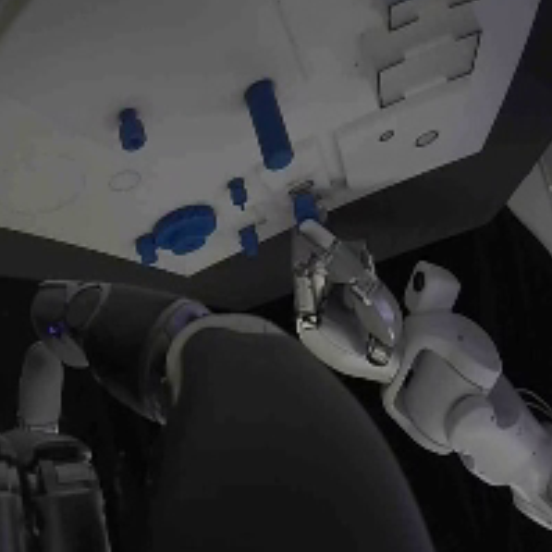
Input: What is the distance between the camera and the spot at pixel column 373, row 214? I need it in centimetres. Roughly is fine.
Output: Approximately 54cm.
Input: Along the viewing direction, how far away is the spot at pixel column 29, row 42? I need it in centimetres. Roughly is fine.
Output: Approximately 12cm.
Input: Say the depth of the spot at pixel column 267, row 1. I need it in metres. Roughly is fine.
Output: Approximately 0.16m.
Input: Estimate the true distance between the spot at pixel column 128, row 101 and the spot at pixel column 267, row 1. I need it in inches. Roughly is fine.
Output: Approximately 3in.
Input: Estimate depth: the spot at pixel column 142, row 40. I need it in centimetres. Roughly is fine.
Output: Approximately 15cm.
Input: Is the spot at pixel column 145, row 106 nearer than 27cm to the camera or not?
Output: Yep.
